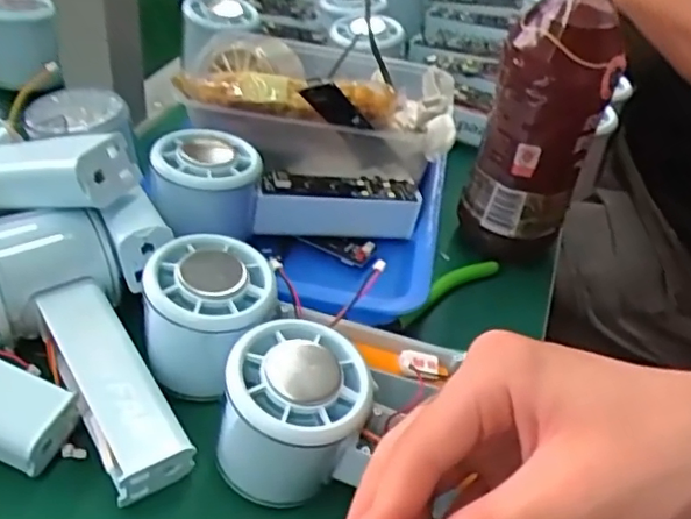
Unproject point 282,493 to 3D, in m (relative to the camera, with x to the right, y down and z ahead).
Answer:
(-0.026, 0.095, 0.280)

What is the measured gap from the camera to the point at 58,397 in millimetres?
287

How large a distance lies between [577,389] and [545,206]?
196 millimetres

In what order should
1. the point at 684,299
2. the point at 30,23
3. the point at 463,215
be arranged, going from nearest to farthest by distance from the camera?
the point at 463,215
the point at 30,23
the point at 684,299

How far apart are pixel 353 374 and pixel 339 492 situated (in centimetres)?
5.1

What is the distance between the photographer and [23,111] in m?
0.387

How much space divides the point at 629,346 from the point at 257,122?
1.598 ft

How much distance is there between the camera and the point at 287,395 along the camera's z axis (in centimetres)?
26.0

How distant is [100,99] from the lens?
40.7 cm

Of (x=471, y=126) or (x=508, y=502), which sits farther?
(x=471, y=126)

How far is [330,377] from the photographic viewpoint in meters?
0.268

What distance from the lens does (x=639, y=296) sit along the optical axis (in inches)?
26.89

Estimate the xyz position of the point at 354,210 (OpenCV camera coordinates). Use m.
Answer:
(0.005, -0.028, 0.396)

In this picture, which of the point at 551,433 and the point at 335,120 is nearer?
the point at 551,433

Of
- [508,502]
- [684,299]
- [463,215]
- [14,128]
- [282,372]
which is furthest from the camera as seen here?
[684,299]

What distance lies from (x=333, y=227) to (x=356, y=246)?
17mm

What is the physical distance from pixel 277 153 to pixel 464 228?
0.127 m

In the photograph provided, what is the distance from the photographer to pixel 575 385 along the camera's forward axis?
216mm

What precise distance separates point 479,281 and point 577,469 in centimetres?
21.7

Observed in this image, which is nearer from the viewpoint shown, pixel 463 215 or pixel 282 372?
pixel 282 372

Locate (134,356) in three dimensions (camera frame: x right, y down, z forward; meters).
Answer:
(-0.095, 0.044, 0.308)

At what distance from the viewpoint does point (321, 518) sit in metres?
0.285

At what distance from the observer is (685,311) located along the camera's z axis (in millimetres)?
687
